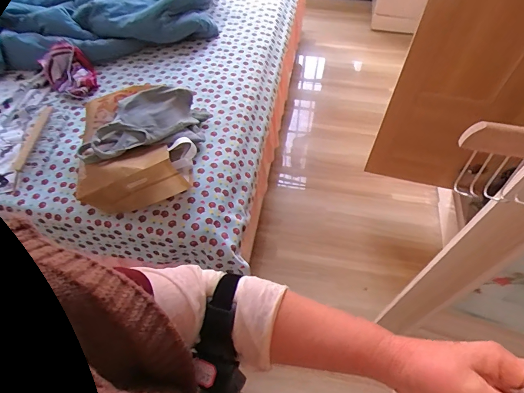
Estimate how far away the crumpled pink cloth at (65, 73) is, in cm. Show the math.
Endpoints: (52, 46), (86, 97)
True size: about 22.5 cm
Size in the image = sqrt((86 - 52)^2 + (97 - 46)^2) = 61 px
Focal length: about 350 px
Depth = focal length * true size / size in the image = 350 * 22.5 / 61 = 129.1 cm
